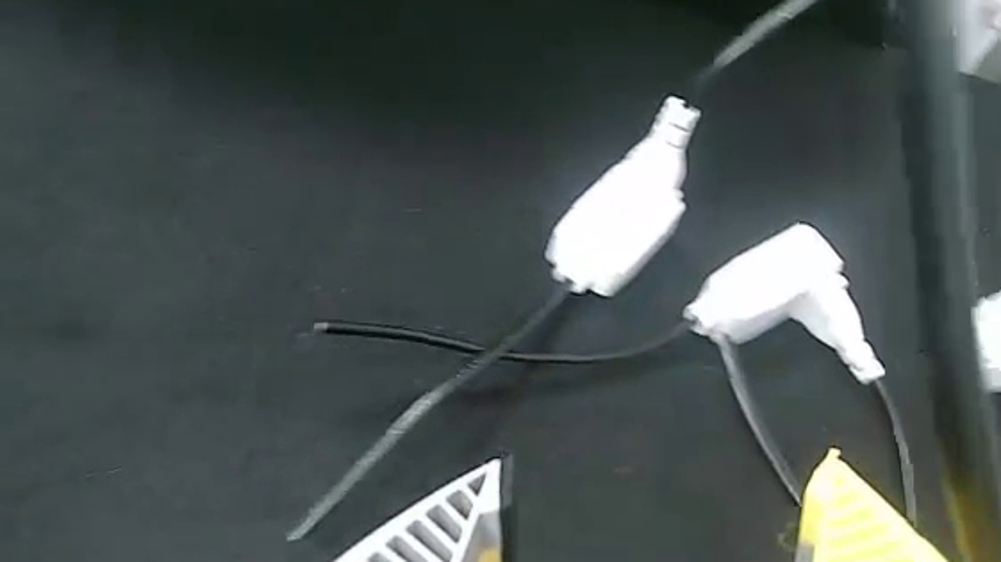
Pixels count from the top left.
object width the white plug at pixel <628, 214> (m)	0.03
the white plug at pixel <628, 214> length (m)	0.07
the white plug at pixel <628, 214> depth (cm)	29
